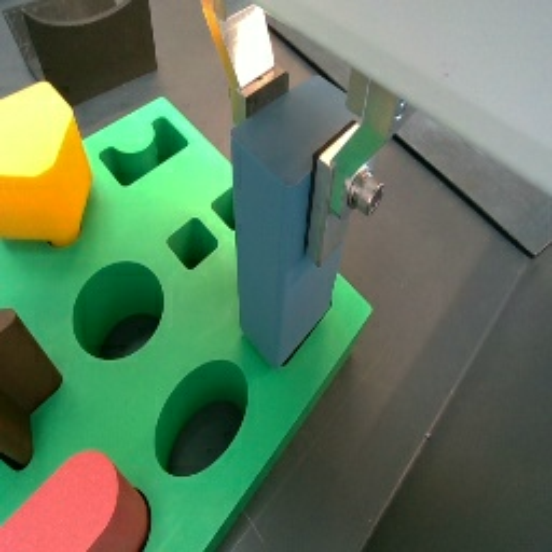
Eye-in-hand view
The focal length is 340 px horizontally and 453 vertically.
- Say whether pixel column 67, row 294 sits closer to the lens than pixel column 111, row 326 does.
- yes
- Relative to the camera, is pixel column 527, row 333 farther off than pixel column 350, row 236?
- no
- How far would I have to move to get from pixel column 350, row 236 to pixel column 39, row 123 in a straight line? Reply in plain English.
- A straight line from pixel column 350, row 236 to pixel column 39, row 123 would be 0.246 m long.
- Camera-to-pixel column 14, row 160 range? Reply in plain English.
- The scene depth at pixel column 14, row 160 is 0.180 m.
- How far is pixel column 39, row 123 from me, looking through this camera? Reply in plain English.
- Pixel column 39, row 123 appears at a camera distance of 0.194 m.
